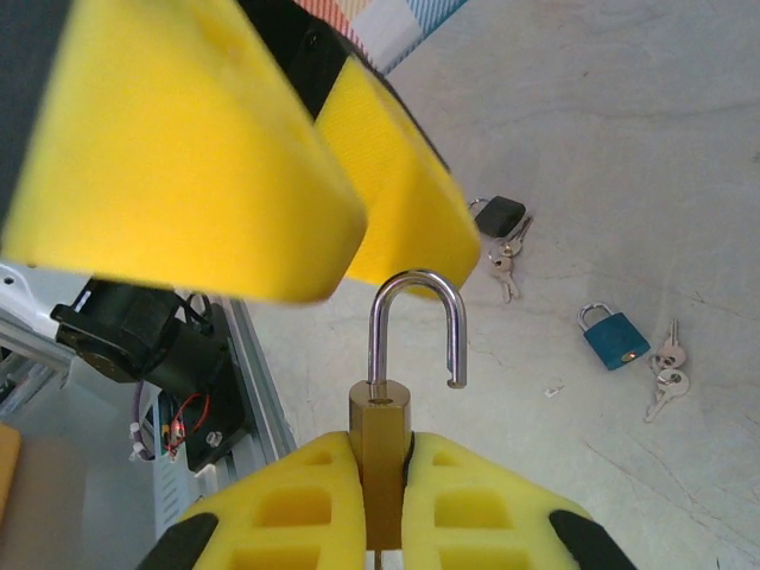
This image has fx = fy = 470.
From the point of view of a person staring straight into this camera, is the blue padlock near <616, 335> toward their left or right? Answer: left
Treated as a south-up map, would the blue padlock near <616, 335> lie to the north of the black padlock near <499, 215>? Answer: yes
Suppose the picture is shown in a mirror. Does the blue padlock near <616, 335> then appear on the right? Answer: no
